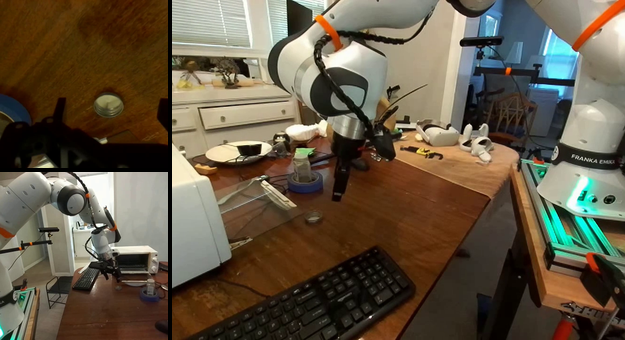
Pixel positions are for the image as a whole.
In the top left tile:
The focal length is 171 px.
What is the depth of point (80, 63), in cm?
23.7
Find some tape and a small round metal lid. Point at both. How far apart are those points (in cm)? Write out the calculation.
Tape: at (5, 104), depth ≈ 27.4 cm
Small round metal lid: at (108, 105), depth ≈ 26.9 cm
Gap in the image plane ≈ 16.3 cm
Depth gap = 27.4 - 26.9 = 0.5 cm
Total distance = √(gap in the image plane² + depth gap²) = √(16.3² + 0.5²) = 16.3 cm
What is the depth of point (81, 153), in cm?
8.0
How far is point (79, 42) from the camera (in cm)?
22.1
